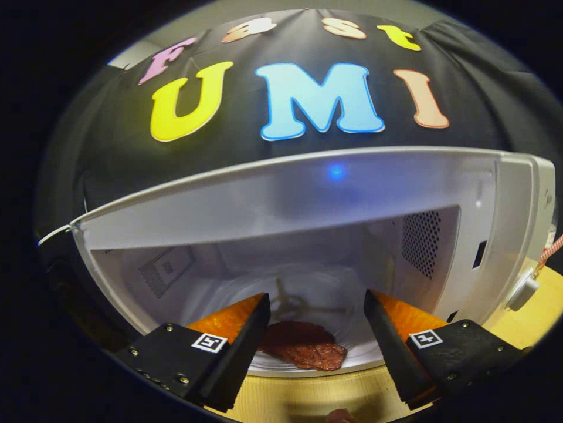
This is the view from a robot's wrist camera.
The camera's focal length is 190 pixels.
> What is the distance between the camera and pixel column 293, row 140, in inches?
Close to 17.7 inches.
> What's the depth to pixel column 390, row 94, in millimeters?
It's roughly 401 millimeters from the lens.
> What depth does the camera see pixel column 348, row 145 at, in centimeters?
Pixel column 348, row 145 sits about 44.2 centimeters away.
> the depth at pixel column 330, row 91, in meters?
About 0.418 meters from the camera.
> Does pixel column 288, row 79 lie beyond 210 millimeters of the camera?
yes
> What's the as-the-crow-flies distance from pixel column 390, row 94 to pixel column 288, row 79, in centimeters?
Straight line: 30.2 centimeters.
